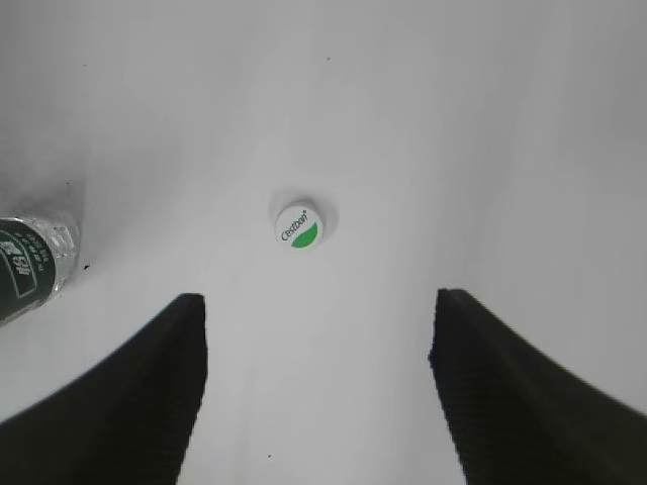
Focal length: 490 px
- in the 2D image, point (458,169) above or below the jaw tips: above
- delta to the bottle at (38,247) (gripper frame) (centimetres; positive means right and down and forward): [-16.2, 5.9, 16.4]
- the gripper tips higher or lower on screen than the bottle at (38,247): lower
